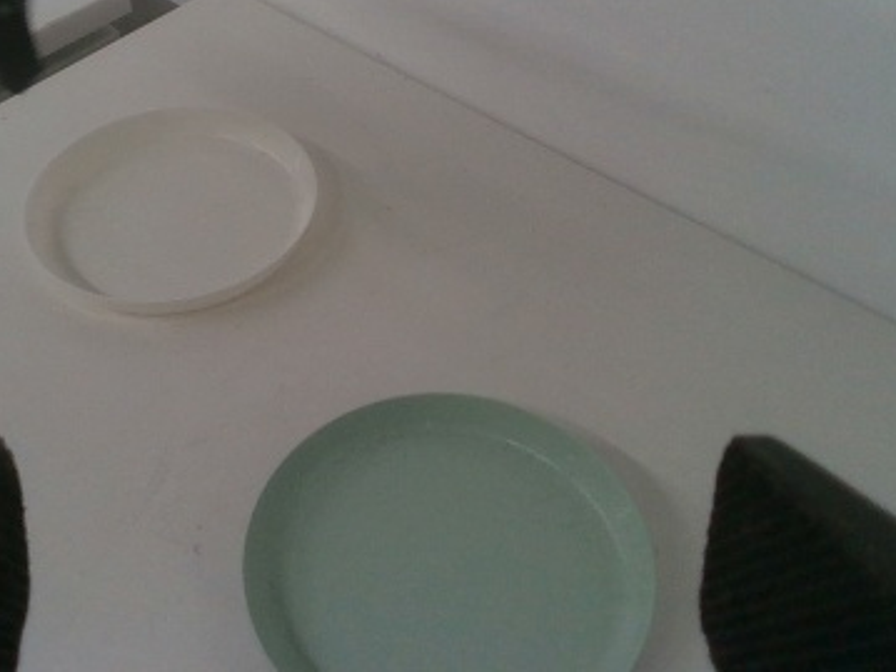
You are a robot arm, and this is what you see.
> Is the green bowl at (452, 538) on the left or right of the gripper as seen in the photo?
Right, as far as I can tell.
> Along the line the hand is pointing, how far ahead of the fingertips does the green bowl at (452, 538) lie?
Around 35.1 centimetres to go.
